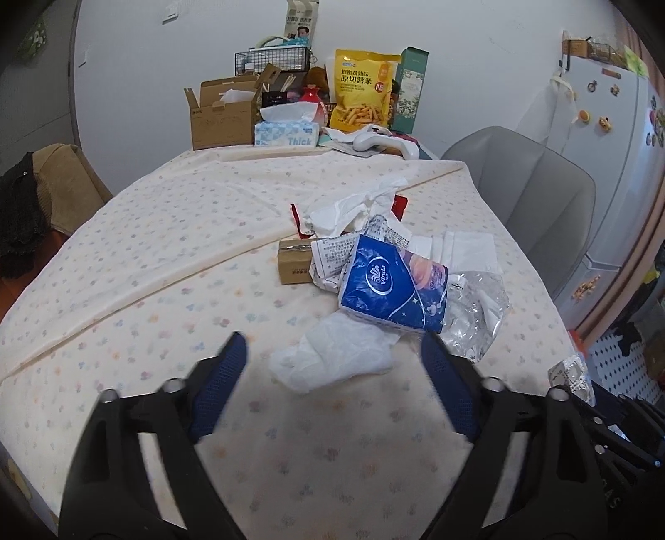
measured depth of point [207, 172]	40.1cm
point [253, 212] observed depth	31.0cm
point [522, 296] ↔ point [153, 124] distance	142.4cm
